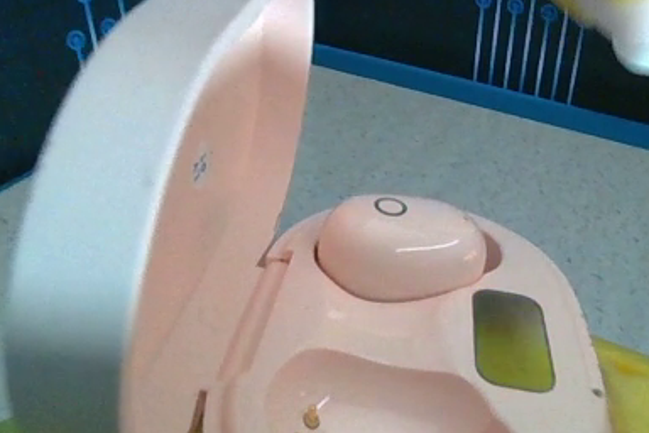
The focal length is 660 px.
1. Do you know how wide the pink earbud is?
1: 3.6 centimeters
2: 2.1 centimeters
2: 2.1 centimeters
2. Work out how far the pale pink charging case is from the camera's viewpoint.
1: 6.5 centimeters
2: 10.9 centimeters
1: 6.5 centimeters
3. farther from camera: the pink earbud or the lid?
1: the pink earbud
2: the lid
1: the pink earbud
